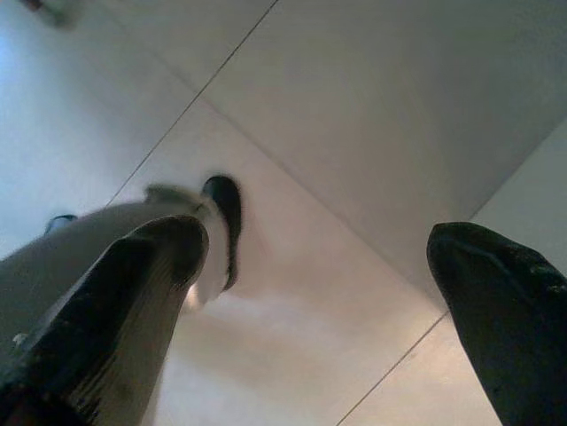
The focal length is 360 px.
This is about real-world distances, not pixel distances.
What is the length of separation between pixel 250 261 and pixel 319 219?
0.134m

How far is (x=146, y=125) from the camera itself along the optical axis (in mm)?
563

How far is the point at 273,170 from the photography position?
1.887ft

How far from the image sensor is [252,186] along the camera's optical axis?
586 millimetres

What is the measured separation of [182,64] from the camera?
0.545 metres

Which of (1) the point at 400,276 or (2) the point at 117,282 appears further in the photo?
(1) the point at 400,276

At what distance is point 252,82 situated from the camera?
547mm

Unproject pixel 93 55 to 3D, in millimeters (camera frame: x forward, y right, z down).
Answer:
(543, -289, -232)

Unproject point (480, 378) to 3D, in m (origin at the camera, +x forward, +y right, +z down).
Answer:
(0.080, 0.044, 0.038)

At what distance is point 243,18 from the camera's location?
0.536 meters

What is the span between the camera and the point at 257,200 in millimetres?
589

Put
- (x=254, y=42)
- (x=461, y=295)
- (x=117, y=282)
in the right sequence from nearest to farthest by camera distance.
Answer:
(x=117, y=282) < (x=461, y=295) < (x=254, y=42)

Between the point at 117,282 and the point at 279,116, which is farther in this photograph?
the point at 279,116

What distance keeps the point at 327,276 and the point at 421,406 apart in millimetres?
301

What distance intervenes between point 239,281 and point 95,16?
463 mm

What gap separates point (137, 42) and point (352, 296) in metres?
0.528

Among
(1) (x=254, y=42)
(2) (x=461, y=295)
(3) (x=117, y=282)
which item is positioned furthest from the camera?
(1) (x=254, y=42)

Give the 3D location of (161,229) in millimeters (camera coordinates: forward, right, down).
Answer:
(86, -29, 5)

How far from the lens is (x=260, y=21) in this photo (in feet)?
1.761

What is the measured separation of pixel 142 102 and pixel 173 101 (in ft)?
0.159

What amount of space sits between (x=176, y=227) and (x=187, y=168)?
0.515 m

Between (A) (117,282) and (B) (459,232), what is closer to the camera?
(A) (117,282)

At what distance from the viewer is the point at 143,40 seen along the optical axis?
0.540 metres
